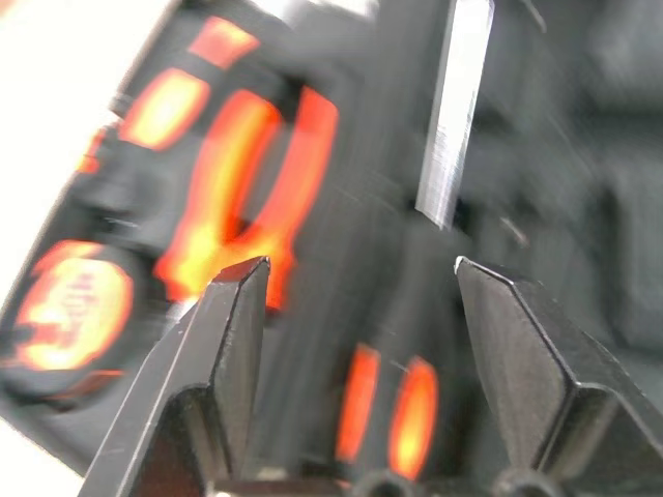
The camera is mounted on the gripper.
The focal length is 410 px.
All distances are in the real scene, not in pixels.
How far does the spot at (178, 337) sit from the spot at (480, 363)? 72 millimeters
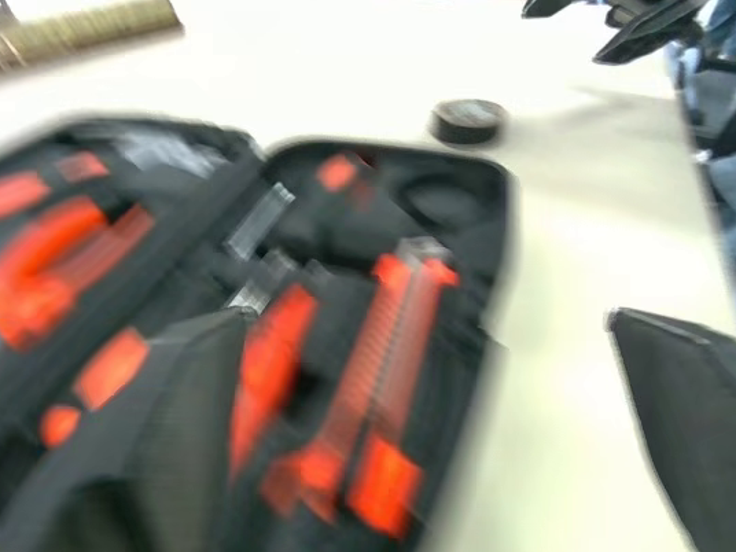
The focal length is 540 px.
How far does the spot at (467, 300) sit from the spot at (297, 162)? 150 millimeters
